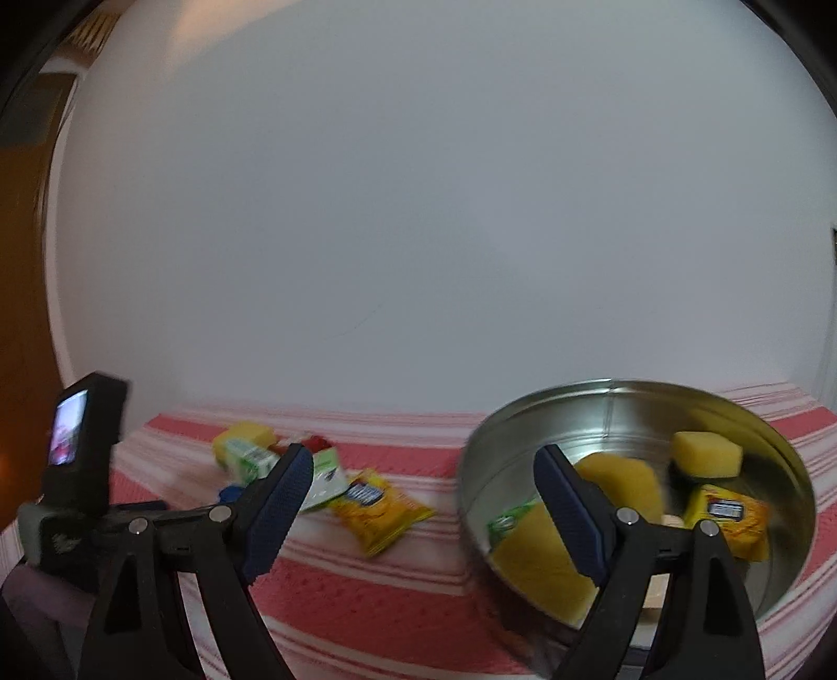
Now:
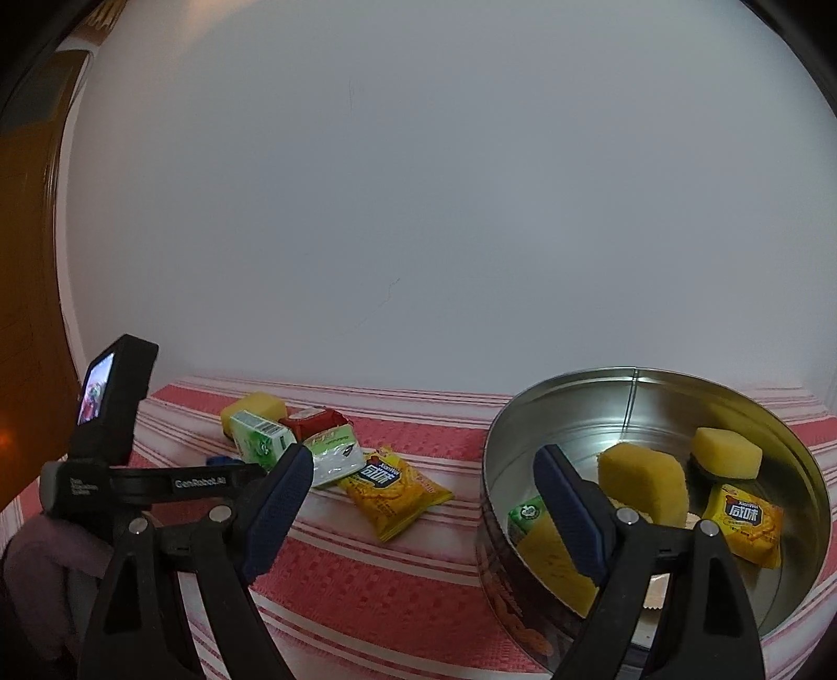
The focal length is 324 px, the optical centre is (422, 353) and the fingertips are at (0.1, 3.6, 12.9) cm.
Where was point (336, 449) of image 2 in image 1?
[320, 473]
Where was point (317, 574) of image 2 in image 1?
[308, 589]
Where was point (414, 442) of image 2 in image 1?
[397, 463]
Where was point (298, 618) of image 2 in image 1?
[291, 630]
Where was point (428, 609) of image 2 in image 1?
[415, 618]
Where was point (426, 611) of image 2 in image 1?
[413, 620]
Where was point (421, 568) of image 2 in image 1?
[407, 581]
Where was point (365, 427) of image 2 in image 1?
[350, 451]
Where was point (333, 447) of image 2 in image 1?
[318, 471]
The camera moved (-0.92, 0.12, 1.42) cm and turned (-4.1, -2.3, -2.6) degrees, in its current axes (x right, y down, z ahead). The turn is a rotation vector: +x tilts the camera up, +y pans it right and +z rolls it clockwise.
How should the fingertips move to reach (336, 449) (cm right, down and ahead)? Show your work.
Same point in image 1: (320, 473)
Lens distortion: small
With the camera's turn undone = (320, 473) rotated by (4.1, 2.3, 2.6) degrees = (332, 442)
Parallax in y = 442 - 449 = -7 px, too small to triangulate
Estimated depth ≈ 23.0 cm
Right of the camera ≈ -6.5 cm
Down from the camera ≈ 7.2 cm
Offset = (right, down, depth) - fingertips = (-6.5, 7.2, 23.0) - (0.1, 3.6, 12.9) = (-6.6, 3.6, 10.1) cm
Between the fingers? no
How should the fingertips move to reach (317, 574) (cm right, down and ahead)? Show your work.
Same point in image 1: (308, 589)
Lens distortion: too large to triangulate
Estimated depth ≈ 16.5 cm
Right of the camera ≈ -6.8 cm
Down from the camera ≈ 14.3 cm
Offset = (right, down, depth) - fingertips = (-6.8, 14.3, 16.5) - (0.1, 3.6, 12.9) = (-6.9, 10.7, 3.6) cm
Between the fingers? no
